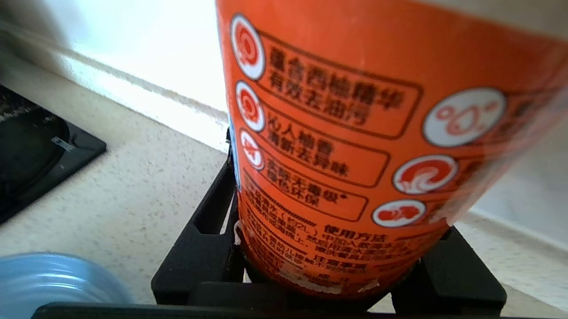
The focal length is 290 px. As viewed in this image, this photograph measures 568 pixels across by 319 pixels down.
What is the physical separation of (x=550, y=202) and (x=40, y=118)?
498 mm

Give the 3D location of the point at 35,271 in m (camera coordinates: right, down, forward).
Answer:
(-0.168, 0.074, 0.193)

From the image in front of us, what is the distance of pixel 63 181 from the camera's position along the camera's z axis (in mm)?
278

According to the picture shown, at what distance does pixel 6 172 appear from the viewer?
11.19 inches

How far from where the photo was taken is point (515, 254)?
0.216m

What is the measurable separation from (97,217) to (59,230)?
3.0 centimetres

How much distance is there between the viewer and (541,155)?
171mm

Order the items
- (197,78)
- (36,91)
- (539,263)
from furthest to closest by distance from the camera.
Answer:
(36,91)
(197,78)
(539,263)

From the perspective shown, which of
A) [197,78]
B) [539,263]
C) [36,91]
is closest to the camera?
[539,263]

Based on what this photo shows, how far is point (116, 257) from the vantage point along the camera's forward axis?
0.228 metres

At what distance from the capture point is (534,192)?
187mm

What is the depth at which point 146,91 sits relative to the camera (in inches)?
12.95

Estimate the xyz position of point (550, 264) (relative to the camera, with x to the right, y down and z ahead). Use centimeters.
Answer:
(19.4, 7.4, 20.8)

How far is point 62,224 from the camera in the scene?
24.7cm

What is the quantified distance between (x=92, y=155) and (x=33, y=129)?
0.098 meters

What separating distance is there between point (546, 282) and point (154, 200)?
32.7 centimetres

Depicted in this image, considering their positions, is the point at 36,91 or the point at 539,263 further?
the point at 36,91

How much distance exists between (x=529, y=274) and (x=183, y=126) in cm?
34.3

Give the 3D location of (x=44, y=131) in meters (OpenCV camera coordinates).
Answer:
(-0.276, -0.036, 0.327)

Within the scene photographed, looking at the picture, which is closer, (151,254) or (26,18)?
(151,254)

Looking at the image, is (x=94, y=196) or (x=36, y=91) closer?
(x=94, y=196)

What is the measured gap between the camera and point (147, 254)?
0.230 metres

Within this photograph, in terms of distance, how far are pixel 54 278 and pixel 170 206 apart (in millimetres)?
95
